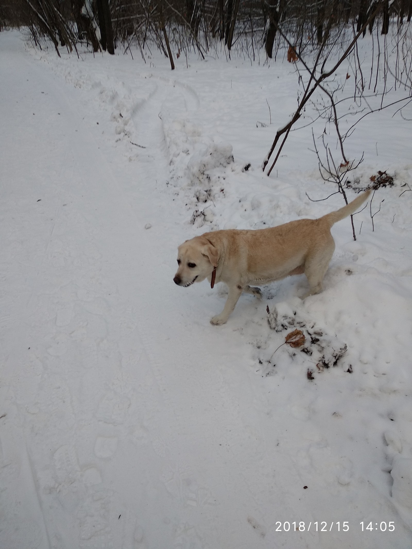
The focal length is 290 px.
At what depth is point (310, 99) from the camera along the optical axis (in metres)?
8.77

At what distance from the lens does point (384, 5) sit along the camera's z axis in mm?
3357

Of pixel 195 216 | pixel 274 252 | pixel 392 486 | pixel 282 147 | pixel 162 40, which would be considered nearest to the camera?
pixel 392 486

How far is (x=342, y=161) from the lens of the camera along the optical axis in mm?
5418

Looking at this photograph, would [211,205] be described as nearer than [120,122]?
Yes

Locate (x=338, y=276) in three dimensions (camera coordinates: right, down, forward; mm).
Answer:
(1652, 22, 3551)

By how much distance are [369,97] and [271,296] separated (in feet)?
25.3

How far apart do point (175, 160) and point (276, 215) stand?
2976 millimetres

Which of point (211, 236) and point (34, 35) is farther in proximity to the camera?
point (34, 35)

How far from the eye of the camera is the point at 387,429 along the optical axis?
7.77ft

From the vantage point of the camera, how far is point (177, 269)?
3.72m

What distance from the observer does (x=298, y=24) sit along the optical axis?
13445 mm

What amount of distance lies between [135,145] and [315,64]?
4483 millimetres

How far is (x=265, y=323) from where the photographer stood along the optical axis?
11.5 ft

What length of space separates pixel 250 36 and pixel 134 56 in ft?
21.3

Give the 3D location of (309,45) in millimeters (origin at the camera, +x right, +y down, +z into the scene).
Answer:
(5347, -11823, 14719)

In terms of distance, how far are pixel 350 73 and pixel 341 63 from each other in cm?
151

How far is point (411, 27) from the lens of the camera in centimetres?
1239

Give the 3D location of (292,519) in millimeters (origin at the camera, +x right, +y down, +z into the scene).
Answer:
(643, 1819, 2117)

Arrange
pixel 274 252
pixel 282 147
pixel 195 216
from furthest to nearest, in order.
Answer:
1. pixel 282 147
2. pixel 195 216
3. pixel 274 252

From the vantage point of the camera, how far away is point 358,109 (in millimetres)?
7746

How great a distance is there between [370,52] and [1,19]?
35337mm

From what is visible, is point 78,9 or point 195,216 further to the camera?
point 78,9
